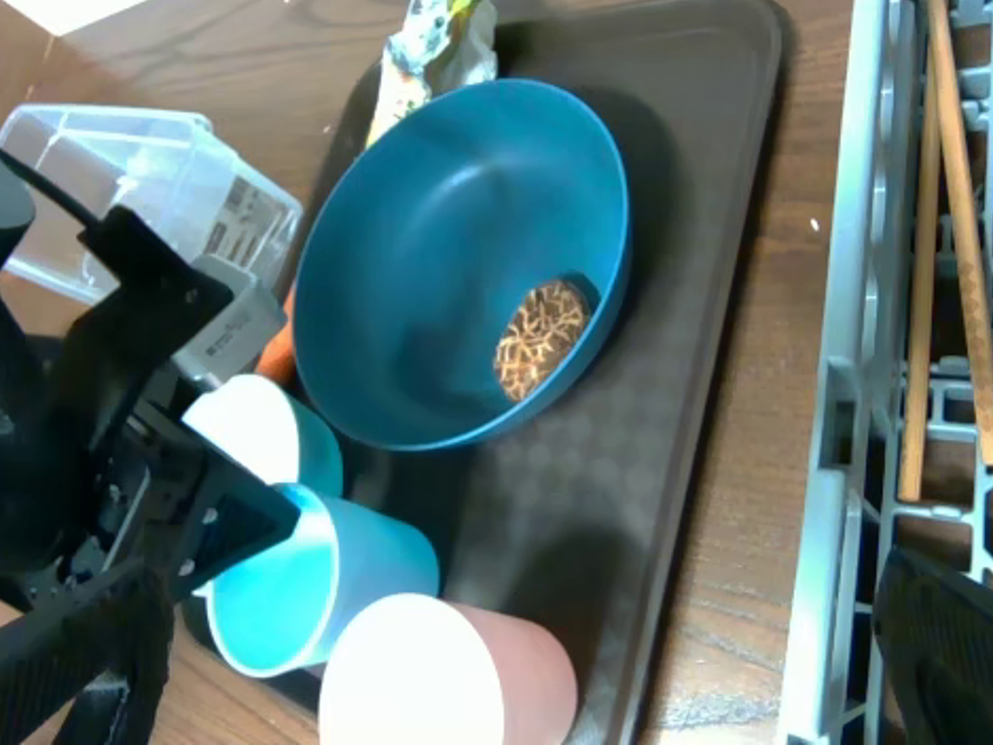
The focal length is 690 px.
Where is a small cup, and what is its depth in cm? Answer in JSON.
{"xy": [452, 671], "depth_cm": 23.0}
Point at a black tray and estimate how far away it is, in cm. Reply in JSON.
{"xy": [545, 509], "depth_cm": 32.6}
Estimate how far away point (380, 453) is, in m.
0.387
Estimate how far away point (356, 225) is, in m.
0.407
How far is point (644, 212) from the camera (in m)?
0.352
